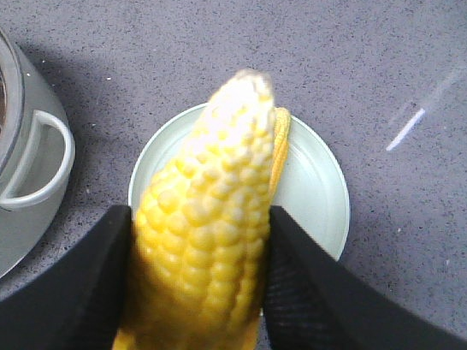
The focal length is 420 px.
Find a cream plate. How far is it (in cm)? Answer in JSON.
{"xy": [313, 193], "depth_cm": 38.0}
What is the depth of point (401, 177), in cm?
39.9
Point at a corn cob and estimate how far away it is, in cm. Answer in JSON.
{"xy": [197, 264], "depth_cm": 9.5}
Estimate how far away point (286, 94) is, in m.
0.441
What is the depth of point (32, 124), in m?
0.309
